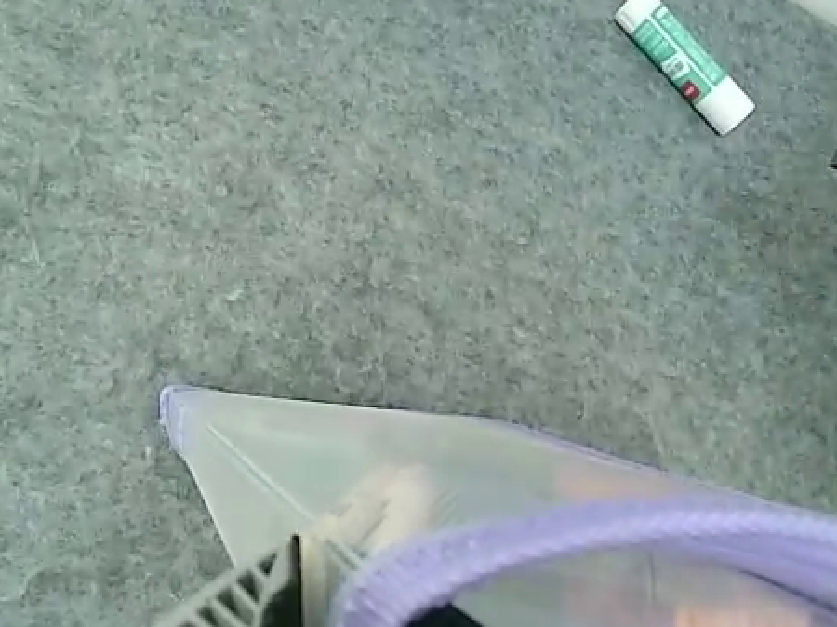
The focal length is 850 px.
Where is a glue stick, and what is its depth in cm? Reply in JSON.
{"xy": [685, 60], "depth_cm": 34.9}
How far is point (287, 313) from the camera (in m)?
0.281
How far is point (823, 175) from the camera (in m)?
0.375
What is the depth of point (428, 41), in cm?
31.4
